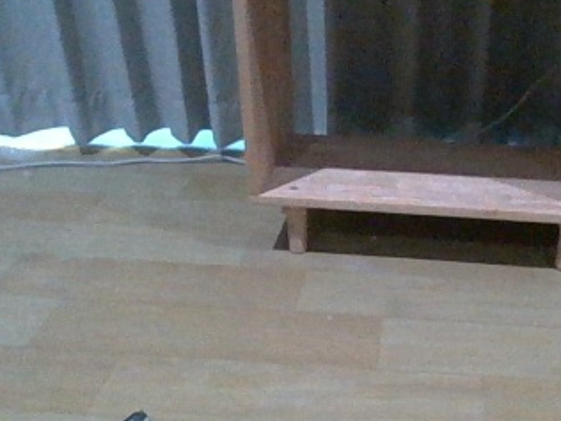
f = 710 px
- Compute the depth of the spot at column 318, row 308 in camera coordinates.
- 1.074 metres
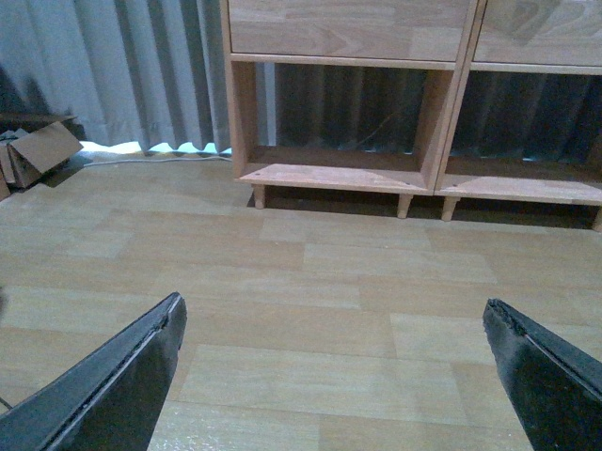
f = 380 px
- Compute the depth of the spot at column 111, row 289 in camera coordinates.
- 0.883 metres
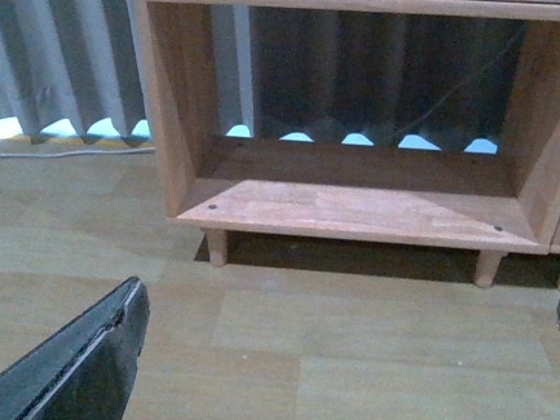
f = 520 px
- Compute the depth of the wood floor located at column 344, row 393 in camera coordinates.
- 0.707 metres
